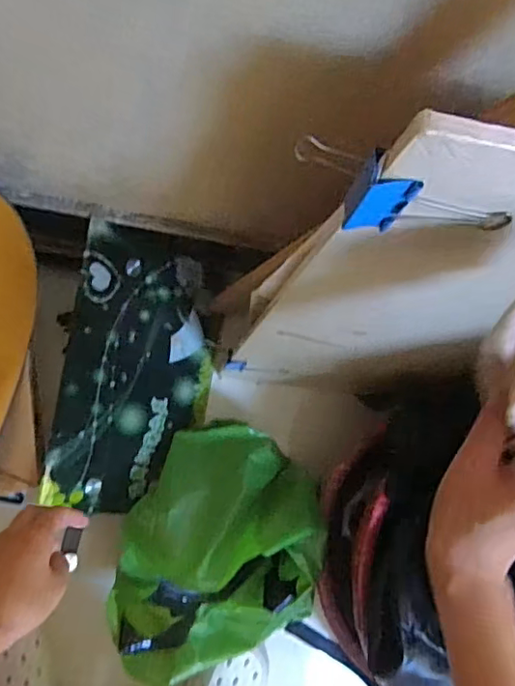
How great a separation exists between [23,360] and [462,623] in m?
0.55

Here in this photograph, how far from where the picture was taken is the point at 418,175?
277 millimetres

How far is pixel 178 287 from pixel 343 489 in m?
0.35

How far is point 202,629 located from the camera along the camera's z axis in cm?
64.8

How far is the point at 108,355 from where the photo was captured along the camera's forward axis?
2.250 ft

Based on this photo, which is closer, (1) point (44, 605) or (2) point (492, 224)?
(2) point (492, 224)

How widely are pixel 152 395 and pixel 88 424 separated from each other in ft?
0.33

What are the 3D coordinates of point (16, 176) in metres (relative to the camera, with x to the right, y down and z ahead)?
(-0.253, -0.172, 0.613)

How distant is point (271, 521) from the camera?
665 millimetres

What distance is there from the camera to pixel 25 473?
65.2cm

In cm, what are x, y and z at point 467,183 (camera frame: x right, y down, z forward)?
(9.9, -7.5, 28.6)

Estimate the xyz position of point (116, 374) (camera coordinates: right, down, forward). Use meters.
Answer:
(-0.174, 0.040, 0.694)

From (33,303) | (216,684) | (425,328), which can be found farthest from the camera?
(216,684)

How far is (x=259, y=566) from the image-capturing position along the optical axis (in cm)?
70.4

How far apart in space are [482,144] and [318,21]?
133 millimetres

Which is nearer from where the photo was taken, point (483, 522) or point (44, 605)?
point (483, 522)

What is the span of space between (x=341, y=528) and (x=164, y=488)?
24.3 cm

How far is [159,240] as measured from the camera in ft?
2.42

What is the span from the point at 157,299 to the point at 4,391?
0.22 meters

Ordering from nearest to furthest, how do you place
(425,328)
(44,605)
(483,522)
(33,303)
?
1. (483,522)
2. (44,605)
3. (425,328)
4. (33,303)

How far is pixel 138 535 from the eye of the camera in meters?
0.65

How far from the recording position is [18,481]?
2.147 feet

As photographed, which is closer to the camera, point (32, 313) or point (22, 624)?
point (22, 624)
